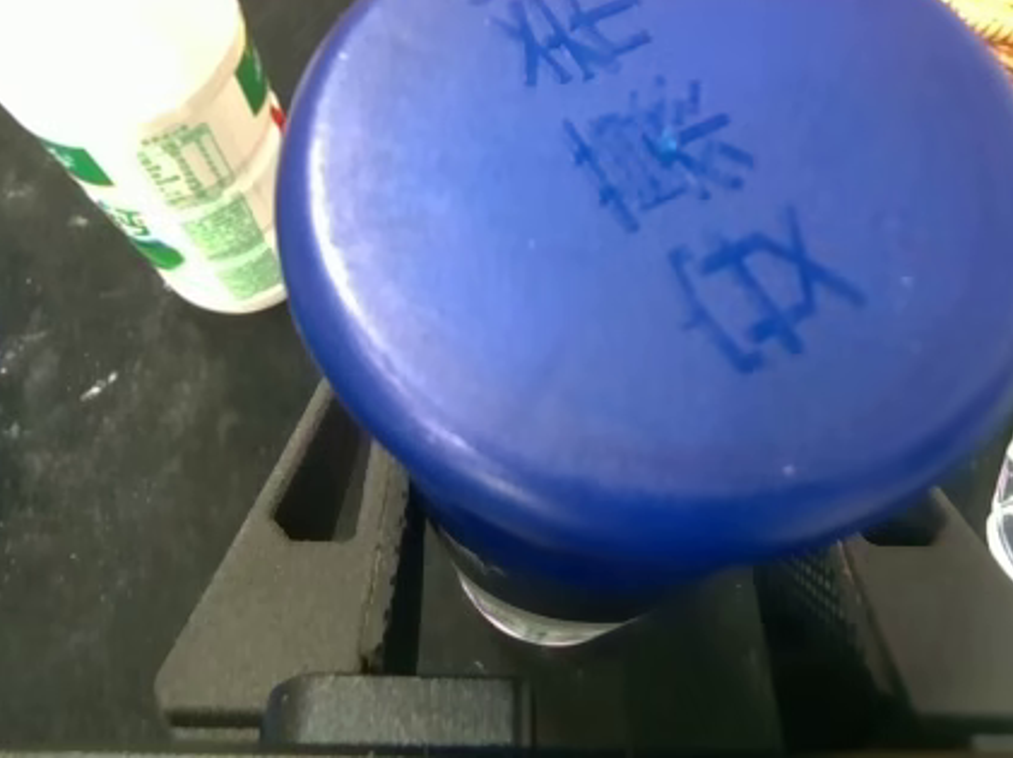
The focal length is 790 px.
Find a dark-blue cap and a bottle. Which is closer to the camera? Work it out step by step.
Dark-blue cap: at (670, 220), depth ≈ 5.9 cm
Bottle: at (119, 61), depth ≈ 13.8 cm
Compare the depths: 5.9 < 13.8
Closer: dark-blue cap
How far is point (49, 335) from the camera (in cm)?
23.0
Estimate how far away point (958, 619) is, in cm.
8.1
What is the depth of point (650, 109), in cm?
6.2
